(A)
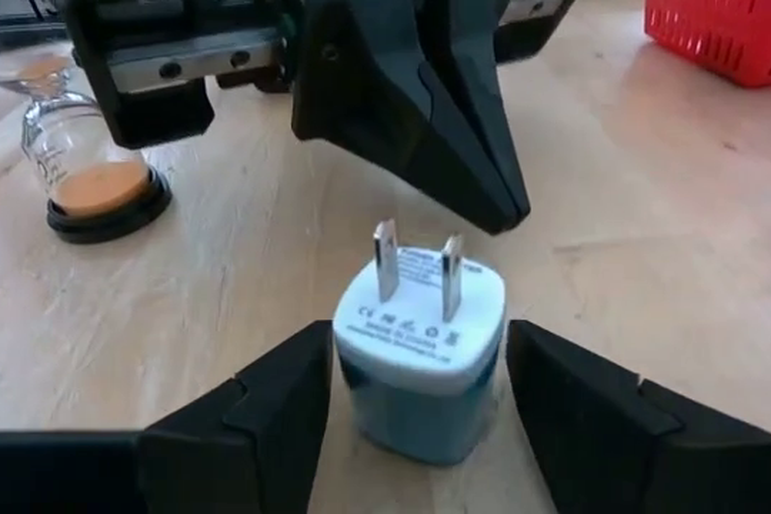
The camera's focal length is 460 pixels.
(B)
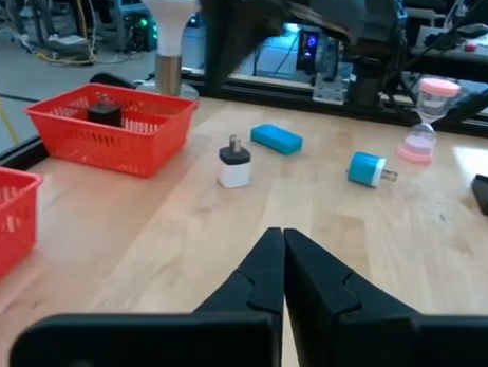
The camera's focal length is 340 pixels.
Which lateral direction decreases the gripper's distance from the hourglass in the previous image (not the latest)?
left

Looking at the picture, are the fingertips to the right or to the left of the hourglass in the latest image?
left

